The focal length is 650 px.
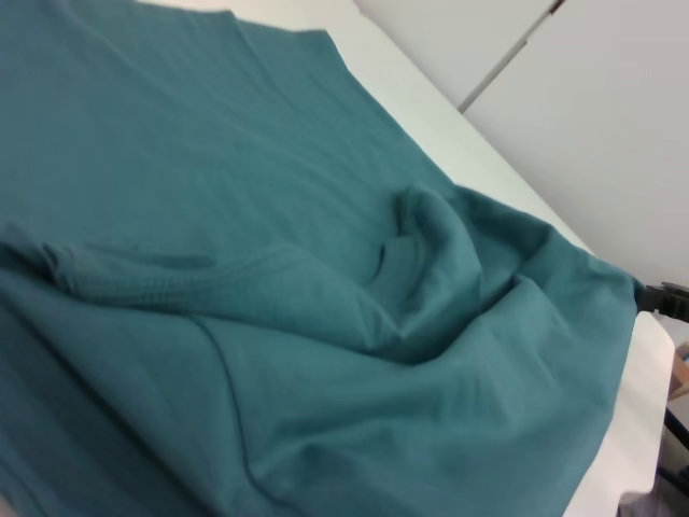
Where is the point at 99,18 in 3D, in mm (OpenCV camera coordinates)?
(-151, -156, 421)

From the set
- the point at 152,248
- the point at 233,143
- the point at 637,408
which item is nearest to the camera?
the point at 152,248

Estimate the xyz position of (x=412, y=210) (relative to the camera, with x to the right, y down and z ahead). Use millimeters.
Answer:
(56, -40, 487)

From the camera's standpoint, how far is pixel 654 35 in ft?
2.478

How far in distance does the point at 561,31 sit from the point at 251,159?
1.790ft

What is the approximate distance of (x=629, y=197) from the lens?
80.8 centimetres

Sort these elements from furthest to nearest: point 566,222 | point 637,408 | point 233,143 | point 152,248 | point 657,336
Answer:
1. point 566,222
2. point 657,336
3. point 637,408
4. point 233,143
5. point 152,248

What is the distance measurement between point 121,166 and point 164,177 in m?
0.024

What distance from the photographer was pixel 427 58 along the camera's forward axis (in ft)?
2.917

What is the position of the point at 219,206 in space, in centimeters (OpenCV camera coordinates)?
(-6.5, -3.2, 36.3)

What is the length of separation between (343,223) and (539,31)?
51.7 centimetres

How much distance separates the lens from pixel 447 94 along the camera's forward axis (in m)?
0.886

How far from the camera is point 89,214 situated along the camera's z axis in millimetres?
291

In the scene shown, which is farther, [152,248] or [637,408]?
[637,408]

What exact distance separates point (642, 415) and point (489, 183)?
1.005ft

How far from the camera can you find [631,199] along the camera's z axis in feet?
2.647

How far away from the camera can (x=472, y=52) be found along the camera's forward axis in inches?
33.82

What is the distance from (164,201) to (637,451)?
1.251 feet

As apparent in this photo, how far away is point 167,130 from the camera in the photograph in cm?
38.1

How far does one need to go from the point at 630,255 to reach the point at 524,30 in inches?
12.17

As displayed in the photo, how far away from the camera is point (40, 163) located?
294 millimetres

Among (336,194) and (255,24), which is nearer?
(336,194)

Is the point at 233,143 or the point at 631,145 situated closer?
the point at 233,143
